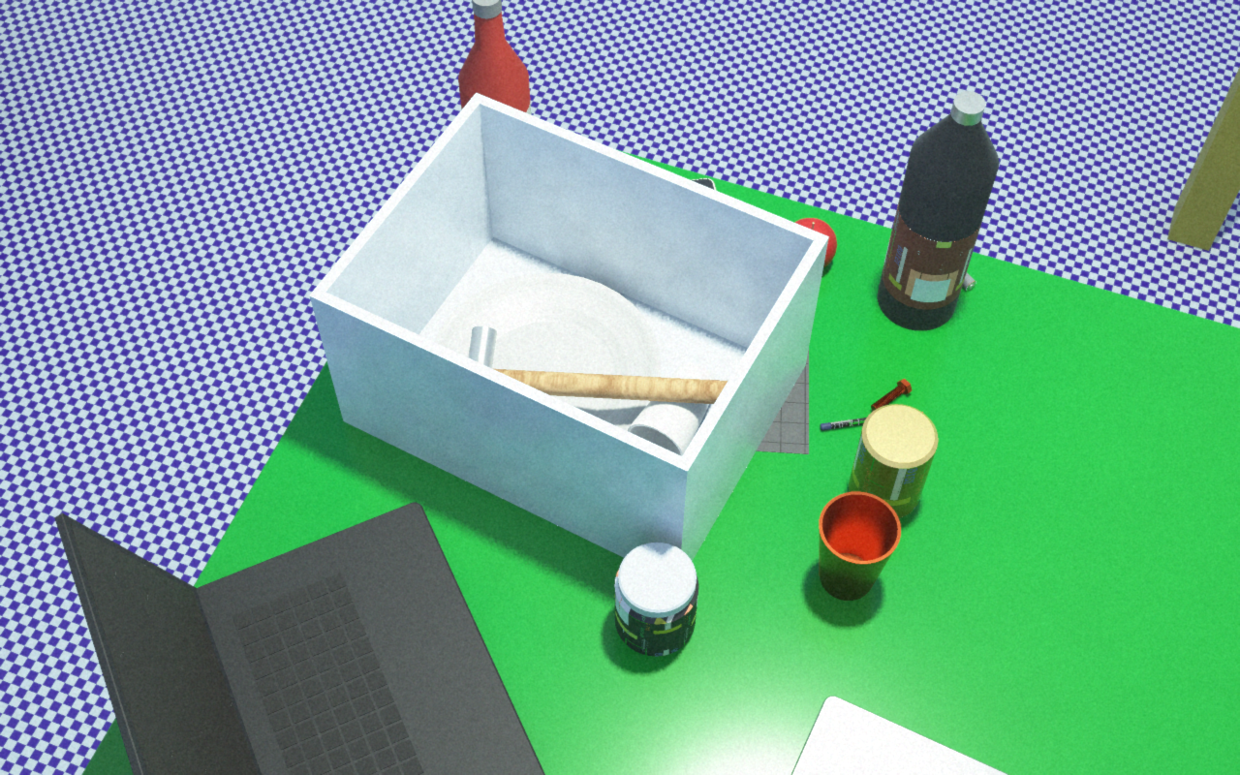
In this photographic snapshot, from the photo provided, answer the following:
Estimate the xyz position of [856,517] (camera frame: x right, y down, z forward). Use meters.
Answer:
(0.230, 0.127, 1.503)

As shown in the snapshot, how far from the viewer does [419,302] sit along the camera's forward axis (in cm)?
166.4

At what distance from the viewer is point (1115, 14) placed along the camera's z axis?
10.617 ft

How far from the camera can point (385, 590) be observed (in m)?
1.52

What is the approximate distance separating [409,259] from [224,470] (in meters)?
1.15

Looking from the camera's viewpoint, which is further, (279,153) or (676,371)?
(279,153)

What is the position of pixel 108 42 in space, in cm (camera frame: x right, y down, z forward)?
(-105.3, -71.1, 318.0)

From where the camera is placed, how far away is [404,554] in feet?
5.05

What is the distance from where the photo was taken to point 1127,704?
1.47m

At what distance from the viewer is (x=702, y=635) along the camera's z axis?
4.933 feet

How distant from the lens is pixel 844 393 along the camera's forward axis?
5.448 feet

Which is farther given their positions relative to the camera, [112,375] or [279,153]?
[279,153]

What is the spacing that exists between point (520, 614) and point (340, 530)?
208mm

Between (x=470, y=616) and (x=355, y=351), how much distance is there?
281mm

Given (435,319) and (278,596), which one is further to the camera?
(435,319)

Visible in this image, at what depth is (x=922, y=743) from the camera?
1.43m

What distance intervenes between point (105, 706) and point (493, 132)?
1.26 m
